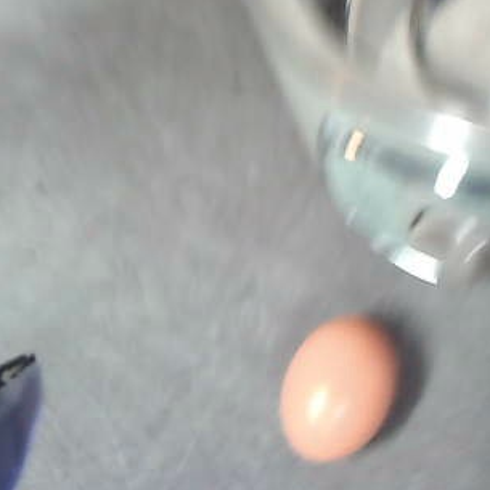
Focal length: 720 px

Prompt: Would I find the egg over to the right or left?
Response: Right

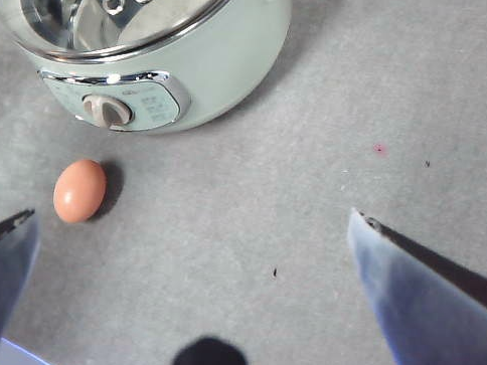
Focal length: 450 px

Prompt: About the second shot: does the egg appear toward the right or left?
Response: Left

